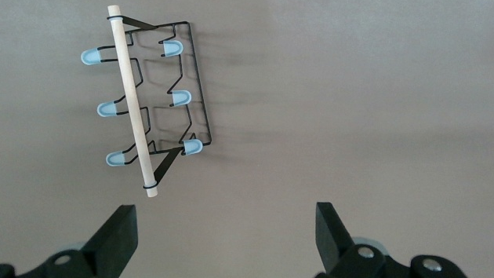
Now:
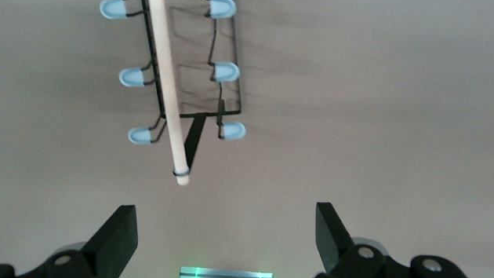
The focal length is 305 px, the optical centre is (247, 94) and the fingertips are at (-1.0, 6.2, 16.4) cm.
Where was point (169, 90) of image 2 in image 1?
[133, 111]
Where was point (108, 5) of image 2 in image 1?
[87, 55]
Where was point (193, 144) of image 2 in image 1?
[165, 168]
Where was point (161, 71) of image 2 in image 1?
[127, 98]
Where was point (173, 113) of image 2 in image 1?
[139, 131]
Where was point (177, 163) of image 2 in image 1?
[146, 177]
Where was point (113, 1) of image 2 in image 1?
[91, 52]
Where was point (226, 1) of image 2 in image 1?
[175, 43]
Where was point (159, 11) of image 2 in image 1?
[123, 53]
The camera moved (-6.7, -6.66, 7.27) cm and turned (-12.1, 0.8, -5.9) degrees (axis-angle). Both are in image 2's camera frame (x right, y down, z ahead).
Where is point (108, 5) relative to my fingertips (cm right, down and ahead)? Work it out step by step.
Same point in image 1: (87, 55)
Lens distortion: small
Without the rotation = (87, 55) rotated by (12.1, -0.8, 5.9) degrees = (81, -32)
Parallax in y = -32 - 5 = -37 px
Pixels from centre = -32 - 94 = -126 px
Depth = (focal length * move down - pixels from centre * move ahead) / parallax = (305 * (-6.66) - (-126) * 7.27) / (-37) = (-2031.3 - (-916.02)) / (-37) = -1115.28 / (-37) = 30.1 cm
Right of the camera = (x - centre x) * depth / focal length = (108 - 247) * 30.1 / 305 = -13.7 cm
Down from the camera = (y - centre y) * depth / focal length = (5 - 94) * 30.1 / 305 = -8.8 cm
Offset = (right, down, depth) - fingertips = (-13.7, -8.8, 30.1) - (-1.0, 6.2, 16.4) = (-12.7, -15.0, 13.7) cm
If I closed now, would that point be between the fingertips? no
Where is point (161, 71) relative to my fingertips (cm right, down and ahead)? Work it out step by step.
Same point in image 1: (127, 98)
Lens distortion: small
Without the rotation = (127, 98) rotated by (12.1, -0.8, 5.9) degrees = (123, 20)
Parallax in y = 20 - 71 = -51 px
Pixels from centre = 20 - 94 = -74 px
Depth = (focal length * move down - pixels from centre * move ahead) / parallax = (305 * (-6.66) - (-74) * 7.27) / (-51) = (-2031.3 - (-537.98)) / (-51) = -1493.32 / (-51) = 29.3 cm
Right of the camera = (x - centre x) * depth / focal length = (161 - 247) * 29.3 / 305 = -8.3 cm
Down from the camera = (y - centre y) * depth / focal length = (71 - 94) * 29.3 / 305 = -2.2 cm
Offset = (right, down, depth) - fingertips = (-8.3, -2.2, 29.3) - (-1.0, 6.2, 16.4) = (-7.3, -8.4, 12.9) cm
If I closed now, would that point be between the fingertips? no
